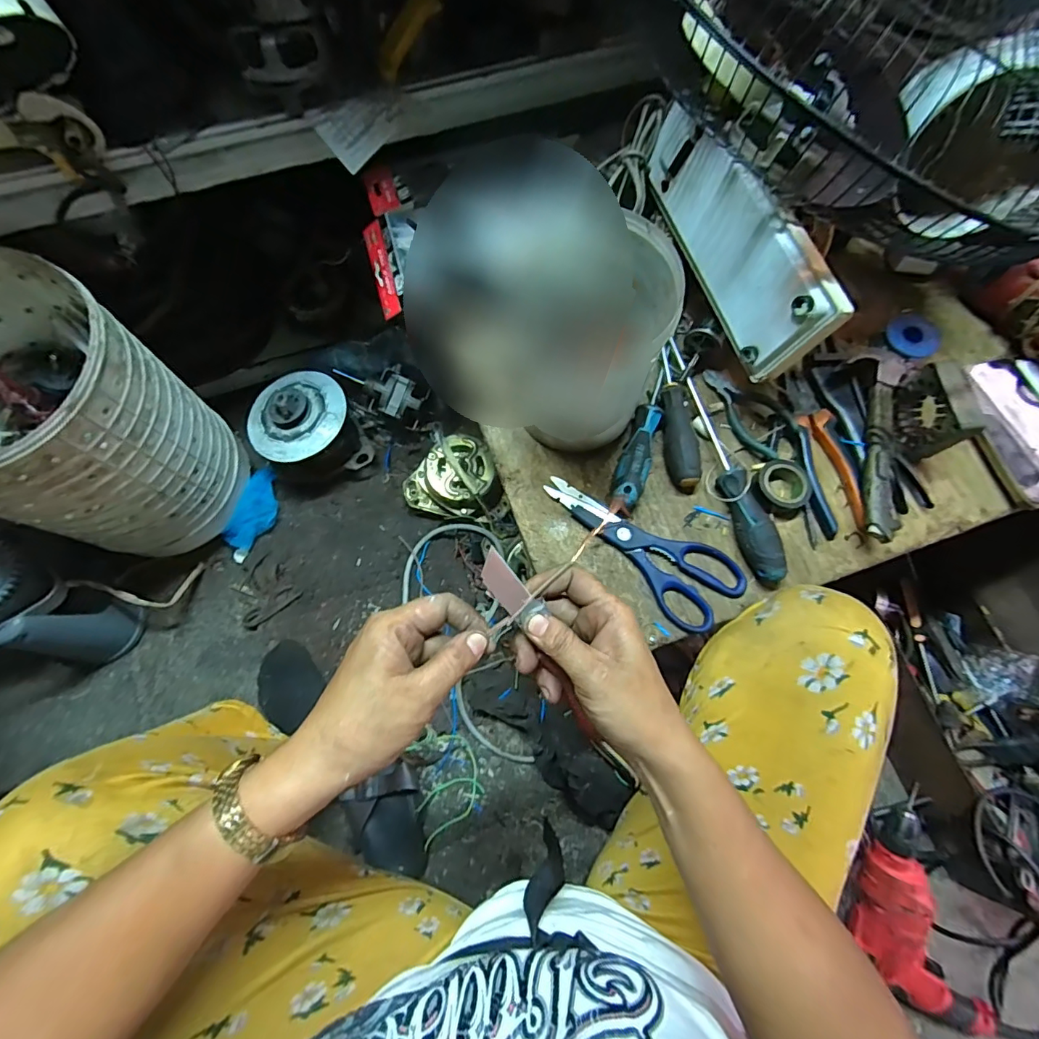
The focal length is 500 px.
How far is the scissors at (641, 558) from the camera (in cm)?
49.2
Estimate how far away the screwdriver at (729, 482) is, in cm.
50.3
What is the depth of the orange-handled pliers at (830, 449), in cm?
51.0
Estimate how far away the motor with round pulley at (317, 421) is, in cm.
79.2
